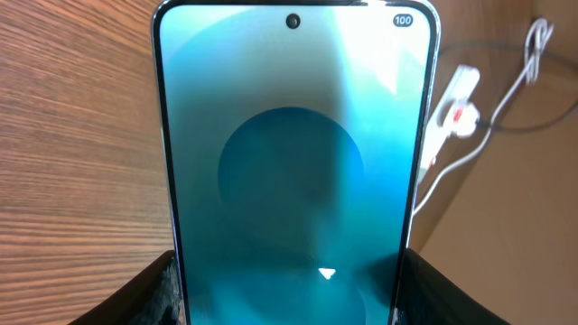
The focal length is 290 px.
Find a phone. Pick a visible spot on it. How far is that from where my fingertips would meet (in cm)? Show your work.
Where the fingertips would meet: pixel (286, 266), depth ≈ 9.5 cm
Phone: pixel (293, 78), depth ≈ 7.3 cm
Forward = object depth - fingertip depth = 7.3 - 9.5 = -2.2 cm
Right of the fingertips ≈ 0.2 cm
Down from the fingertips ≈ -5.5 cm
Total distance = √(forward² + right² + down²) = √((-2.2)² + 0.2² + (-5.5)²) = 5.9 cm
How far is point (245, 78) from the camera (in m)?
0.073
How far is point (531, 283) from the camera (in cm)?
69.3
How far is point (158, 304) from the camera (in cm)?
7.3
